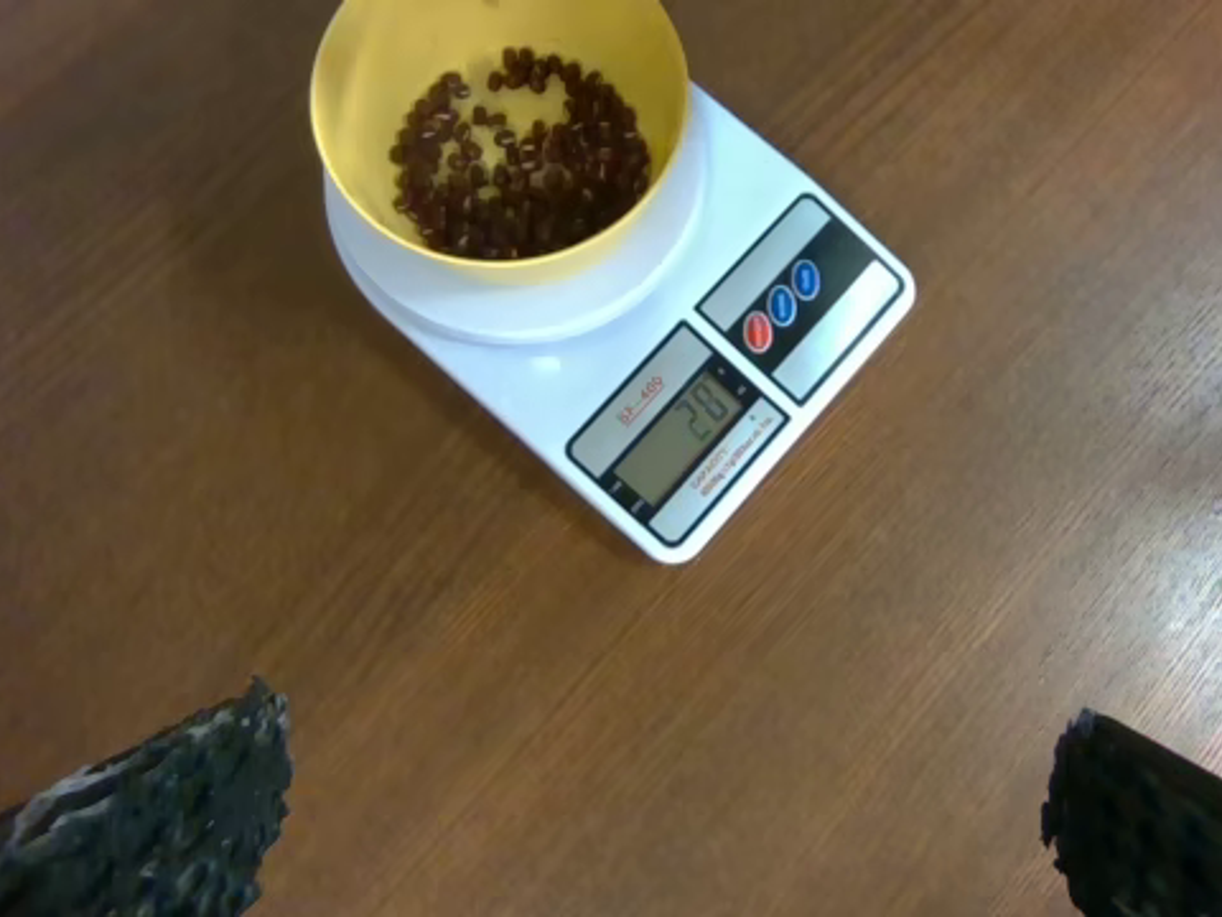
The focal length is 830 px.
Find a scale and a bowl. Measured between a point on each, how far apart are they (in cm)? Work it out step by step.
Scale: at (663, 365), depth ≈ 31.1 cm
Bowl: at (395, 39), depth ≈ 28.3 cm
Offset in the image plane ≈ 14.2 cm
Depth offset = 31.1 - 28.3 = 2.8 cm
Straight-line distance = √(offset in the image plane² + depth offset²) = √(14.2² + 2.8²) = 14.5 cm
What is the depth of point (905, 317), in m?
0.342
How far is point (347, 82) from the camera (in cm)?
27.1
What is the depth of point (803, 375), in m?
0.319
